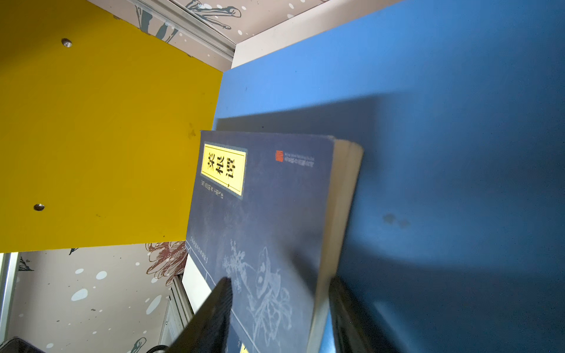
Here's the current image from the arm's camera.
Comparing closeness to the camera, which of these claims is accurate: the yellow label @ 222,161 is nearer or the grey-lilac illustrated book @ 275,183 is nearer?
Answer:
the grey-lilac illustrated book is nearer
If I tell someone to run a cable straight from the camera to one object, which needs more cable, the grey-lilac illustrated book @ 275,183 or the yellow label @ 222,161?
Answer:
the yellow label
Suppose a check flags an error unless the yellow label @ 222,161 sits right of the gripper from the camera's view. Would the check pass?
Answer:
no
